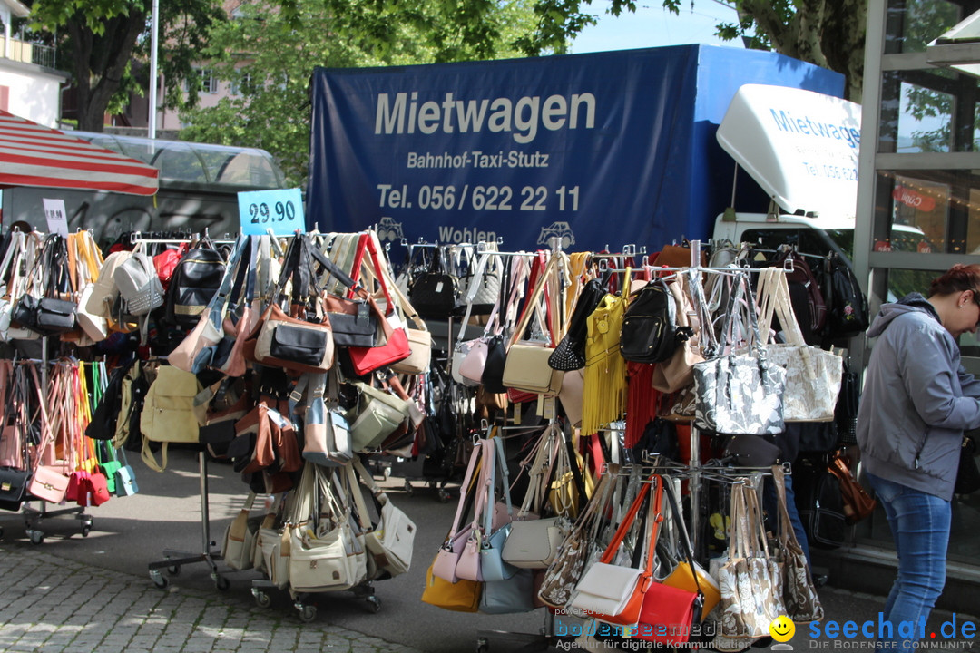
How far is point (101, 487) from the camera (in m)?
7.180
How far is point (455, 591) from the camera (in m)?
4.945
